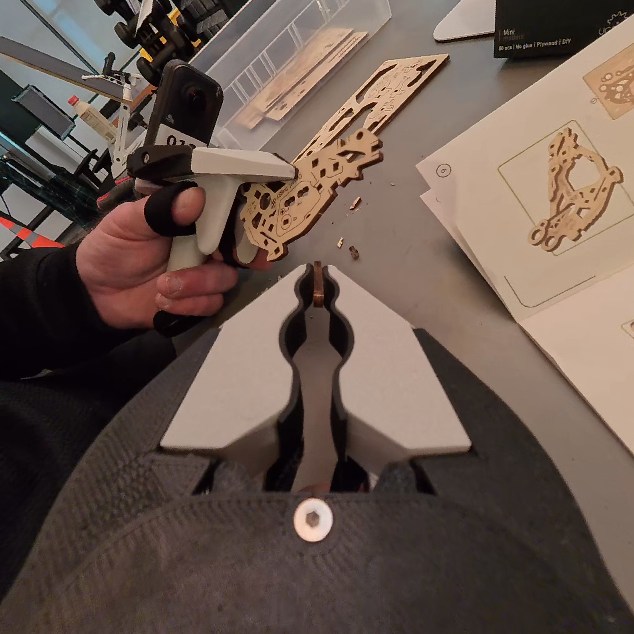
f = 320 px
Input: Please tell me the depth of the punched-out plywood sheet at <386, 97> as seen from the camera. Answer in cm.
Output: Roughly 30 centimetres from the viewpoint.
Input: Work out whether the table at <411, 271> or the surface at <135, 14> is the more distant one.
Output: Farther: the surface at <135, 14>
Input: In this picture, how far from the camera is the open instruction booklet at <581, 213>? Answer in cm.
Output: It's 13 centimetres away.
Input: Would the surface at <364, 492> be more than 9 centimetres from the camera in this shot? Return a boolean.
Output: True
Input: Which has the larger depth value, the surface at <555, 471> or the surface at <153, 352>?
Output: It would be the surface at <153, 352>.
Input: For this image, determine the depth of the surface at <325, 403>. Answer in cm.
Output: Roughly 18 centimetres.
